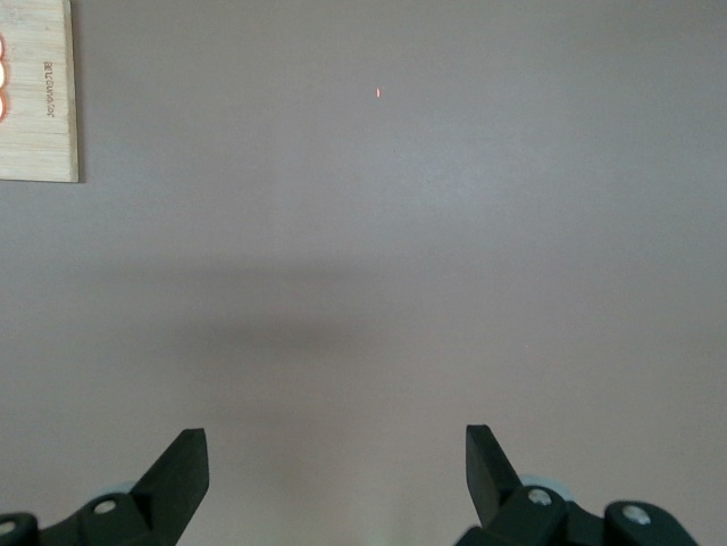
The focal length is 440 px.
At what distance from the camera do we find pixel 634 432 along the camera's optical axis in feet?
2.127

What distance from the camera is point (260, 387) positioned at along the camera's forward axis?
0.647 metres

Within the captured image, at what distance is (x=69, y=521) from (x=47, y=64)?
27.00 inches

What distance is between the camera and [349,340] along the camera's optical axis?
2.088 ft

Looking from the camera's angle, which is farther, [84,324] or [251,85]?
[84,324]

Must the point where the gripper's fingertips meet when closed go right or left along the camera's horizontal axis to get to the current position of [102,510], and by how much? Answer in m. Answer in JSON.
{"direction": "left", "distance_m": 0.051}

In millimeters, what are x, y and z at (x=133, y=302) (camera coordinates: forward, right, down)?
(634, -338, 39)

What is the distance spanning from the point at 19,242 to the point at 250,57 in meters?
0.422

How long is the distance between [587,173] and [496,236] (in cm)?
15.0

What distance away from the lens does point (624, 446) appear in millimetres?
651

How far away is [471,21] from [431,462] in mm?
626

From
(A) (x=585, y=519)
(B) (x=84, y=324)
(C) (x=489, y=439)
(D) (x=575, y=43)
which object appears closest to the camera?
(A) (x=585, y=519)

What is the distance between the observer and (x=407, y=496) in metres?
0.665

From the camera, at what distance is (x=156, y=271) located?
628 mm

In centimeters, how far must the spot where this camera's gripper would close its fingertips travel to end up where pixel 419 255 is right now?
47.3

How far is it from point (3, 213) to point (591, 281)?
0.841 metres

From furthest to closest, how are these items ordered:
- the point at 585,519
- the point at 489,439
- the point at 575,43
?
the point at 575,43
the point at 489,439
the point at 585,519

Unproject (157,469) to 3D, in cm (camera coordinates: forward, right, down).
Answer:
(12.2, -5.9, 5.4)

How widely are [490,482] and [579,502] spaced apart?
2.229 ft

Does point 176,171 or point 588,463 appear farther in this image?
point 588,463

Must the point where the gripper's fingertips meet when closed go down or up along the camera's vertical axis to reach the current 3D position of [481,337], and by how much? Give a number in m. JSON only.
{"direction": "down", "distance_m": 0.030}

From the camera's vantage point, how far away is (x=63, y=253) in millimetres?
626

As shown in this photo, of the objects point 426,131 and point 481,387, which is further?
point 481,387

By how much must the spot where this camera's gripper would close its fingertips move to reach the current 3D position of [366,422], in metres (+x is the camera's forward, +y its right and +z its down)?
(0.488, 0.011, 0.159)

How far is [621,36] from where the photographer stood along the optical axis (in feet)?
1.906

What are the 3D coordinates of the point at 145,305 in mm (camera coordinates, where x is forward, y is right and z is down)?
(634, -320, 44)

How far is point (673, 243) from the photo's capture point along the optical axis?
614 mm
